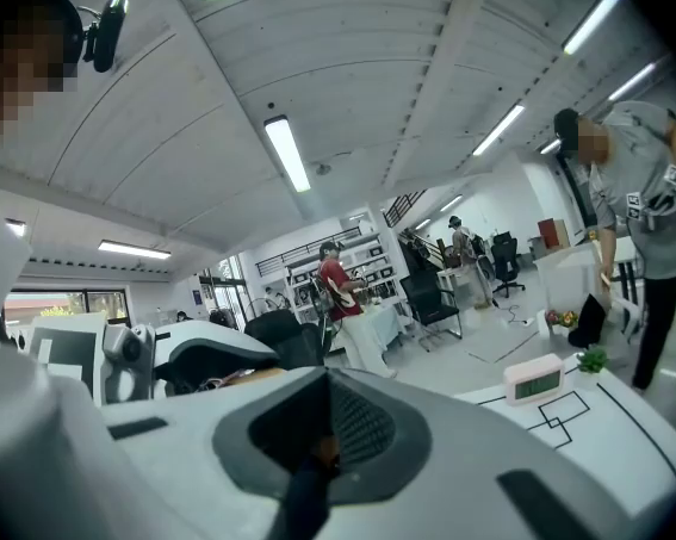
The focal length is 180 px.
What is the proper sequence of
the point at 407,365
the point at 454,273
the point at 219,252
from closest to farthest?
1. the point at 407,365
2. the point at 454,273
3. the point at 219,252

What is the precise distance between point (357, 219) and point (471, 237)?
2.616 m

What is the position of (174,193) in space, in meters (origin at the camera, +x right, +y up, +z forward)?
(-1.988, 0.981, 1.658)

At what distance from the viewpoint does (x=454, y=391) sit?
4.007 feet

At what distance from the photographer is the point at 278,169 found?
2.061 metres

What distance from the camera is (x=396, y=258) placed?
3.500 meters

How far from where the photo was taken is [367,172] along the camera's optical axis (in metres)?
3.006

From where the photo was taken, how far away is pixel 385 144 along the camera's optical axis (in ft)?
7.841

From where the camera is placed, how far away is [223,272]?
3861 millimetres

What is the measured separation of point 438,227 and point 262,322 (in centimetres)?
521.1

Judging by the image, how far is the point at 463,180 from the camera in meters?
3.842

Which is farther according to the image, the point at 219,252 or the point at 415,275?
the point at 219,252

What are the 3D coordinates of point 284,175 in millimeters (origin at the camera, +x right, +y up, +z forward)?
(-709, 1279, 2238)

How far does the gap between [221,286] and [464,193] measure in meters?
6.498

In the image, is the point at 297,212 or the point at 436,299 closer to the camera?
the point at 436,299

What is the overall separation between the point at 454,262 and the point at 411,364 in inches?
89.85

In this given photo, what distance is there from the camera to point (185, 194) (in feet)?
5.825
